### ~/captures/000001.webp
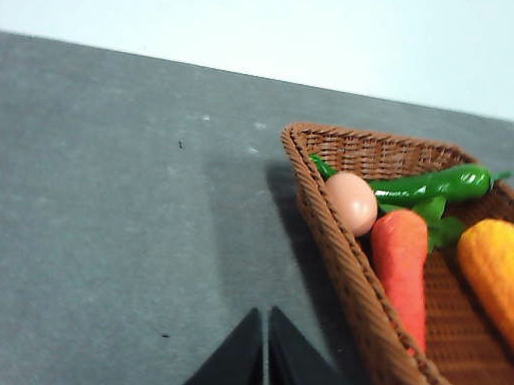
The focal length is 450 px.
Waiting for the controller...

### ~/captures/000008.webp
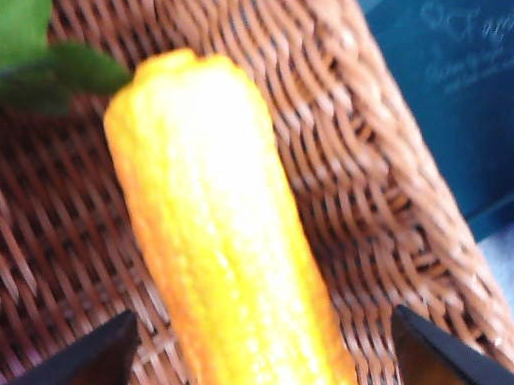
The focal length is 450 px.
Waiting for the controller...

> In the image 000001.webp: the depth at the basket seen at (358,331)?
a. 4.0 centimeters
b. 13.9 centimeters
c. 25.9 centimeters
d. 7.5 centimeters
c. 25.9 centimeters
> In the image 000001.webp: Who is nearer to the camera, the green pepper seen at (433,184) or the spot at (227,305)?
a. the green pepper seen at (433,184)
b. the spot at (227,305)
b. the spot at (227,305)
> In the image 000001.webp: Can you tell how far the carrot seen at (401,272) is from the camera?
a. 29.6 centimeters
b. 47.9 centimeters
a. 29.6 centimeters
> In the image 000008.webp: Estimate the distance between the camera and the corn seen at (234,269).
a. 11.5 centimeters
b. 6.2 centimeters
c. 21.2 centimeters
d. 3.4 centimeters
a. 11.5 centimeters
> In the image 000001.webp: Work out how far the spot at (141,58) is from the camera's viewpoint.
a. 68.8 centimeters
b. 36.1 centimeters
a. 68.8 centimeters
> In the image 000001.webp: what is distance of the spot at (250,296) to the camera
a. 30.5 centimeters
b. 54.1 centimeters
a. 30.5 centimeters
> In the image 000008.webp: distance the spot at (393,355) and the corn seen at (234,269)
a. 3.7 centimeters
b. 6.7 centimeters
b. 6.7 centimeters
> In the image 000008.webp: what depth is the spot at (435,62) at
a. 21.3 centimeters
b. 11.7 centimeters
a. 21.3 centimeters
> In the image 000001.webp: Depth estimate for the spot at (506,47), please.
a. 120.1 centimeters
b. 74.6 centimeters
b. 74.6 centimeters
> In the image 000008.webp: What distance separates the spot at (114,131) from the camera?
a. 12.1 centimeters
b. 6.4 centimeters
a. 12.1 centimeters
